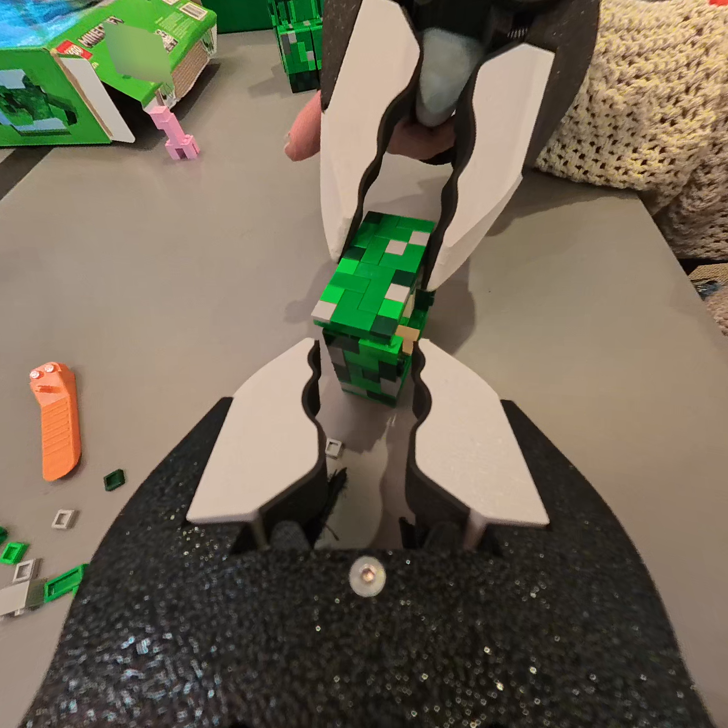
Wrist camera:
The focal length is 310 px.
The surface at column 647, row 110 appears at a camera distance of 20.6 cm.
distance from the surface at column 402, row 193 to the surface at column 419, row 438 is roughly 24.1 cm
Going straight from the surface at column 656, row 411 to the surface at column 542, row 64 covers 16.3 cm.
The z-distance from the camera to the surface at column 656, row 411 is 15.5 cm.
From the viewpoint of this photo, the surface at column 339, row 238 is 12.9 cm away.
